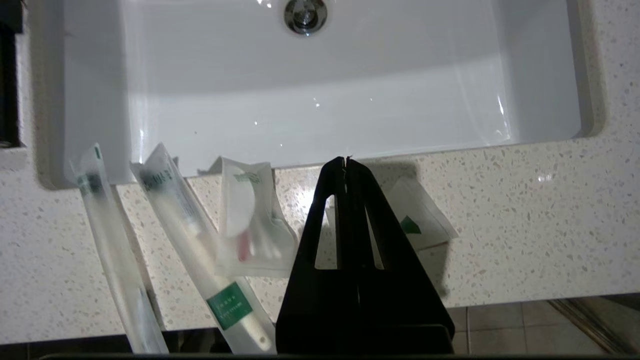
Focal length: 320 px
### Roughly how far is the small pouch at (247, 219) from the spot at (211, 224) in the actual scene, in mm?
37 mm

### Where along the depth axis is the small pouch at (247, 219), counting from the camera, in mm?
261 mm

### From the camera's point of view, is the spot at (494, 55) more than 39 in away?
no

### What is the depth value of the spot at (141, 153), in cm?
41.3 cm

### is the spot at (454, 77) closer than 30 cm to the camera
no

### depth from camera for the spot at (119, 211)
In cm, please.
28.0 cm

